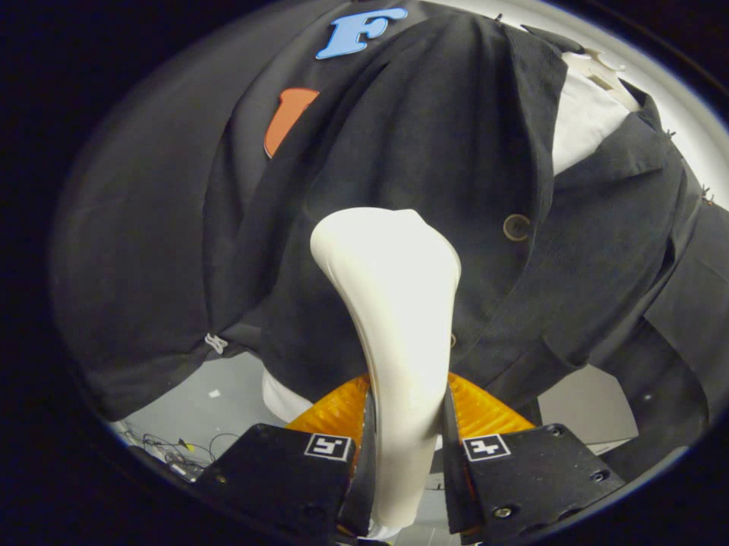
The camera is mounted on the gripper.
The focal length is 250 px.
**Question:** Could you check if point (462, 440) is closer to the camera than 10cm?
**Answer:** yes

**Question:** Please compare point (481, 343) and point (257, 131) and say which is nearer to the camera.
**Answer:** point (481, 343)

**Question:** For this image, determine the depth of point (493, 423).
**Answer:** around 7.0cm

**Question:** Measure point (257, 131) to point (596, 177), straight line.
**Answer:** around 86.3cm

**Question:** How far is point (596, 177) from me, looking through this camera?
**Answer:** around 10.8cm

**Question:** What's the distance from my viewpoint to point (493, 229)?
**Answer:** around 14.6cm

